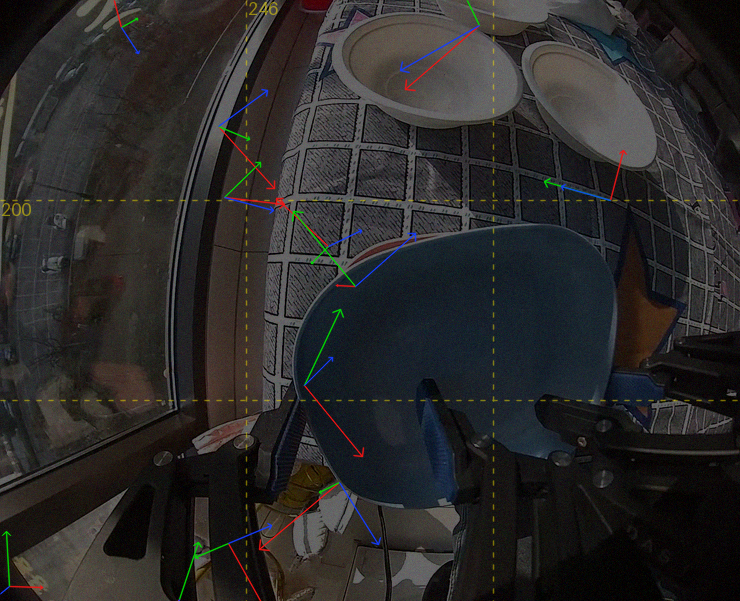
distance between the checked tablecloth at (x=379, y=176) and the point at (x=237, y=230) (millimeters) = 782
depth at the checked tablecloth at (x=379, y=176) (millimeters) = 187
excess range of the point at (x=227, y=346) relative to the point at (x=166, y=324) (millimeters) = 228
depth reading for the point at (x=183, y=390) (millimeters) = 661
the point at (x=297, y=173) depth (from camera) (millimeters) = 194
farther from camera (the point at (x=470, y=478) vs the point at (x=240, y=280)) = point at (x=240, y=280)
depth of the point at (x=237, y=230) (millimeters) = 830
